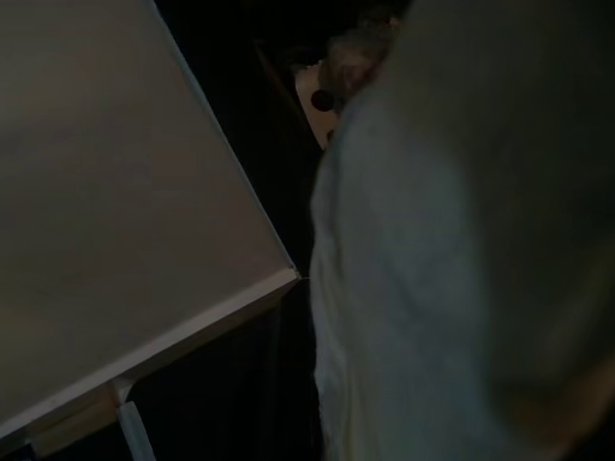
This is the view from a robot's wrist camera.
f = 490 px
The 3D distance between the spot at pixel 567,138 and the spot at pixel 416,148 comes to 2.7 centimetres.
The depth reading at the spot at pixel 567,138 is 8.7 centimetres.
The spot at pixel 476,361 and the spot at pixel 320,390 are 2.6 centimetres apart.
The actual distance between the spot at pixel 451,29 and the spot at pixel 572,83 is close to 2.6 centimetres.
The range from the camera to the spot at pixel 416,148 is 9.2 centimetres.
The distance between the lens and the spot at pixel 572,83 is 8.8 centimetres.
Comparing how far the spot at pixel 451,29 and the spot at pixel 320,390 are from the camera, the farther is the spot at pixel 451,29.
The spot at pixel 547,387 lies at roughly 7.4 centimetres from the camera.
